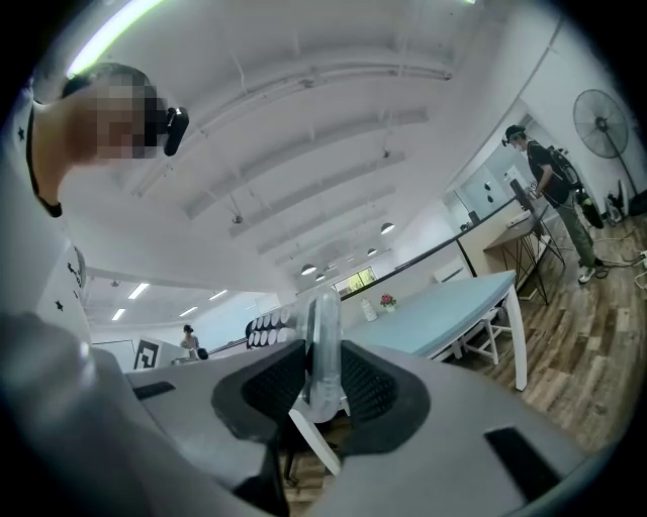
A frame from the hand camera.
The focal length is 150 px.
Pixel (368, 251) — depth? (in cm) It's 741.6 cm away.
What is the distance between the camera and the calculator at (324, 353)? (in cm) About 9.3 cm from the camera.
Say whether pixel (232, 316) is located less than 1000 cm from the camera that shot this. Yep.
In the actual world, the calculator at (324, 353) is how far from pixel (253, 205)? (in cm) 374.8 cm or so.
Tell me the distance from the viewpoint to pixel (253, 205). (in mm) Depth: 3187 mm.
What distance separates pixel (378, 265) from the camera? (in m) It's about 7.625 m away.
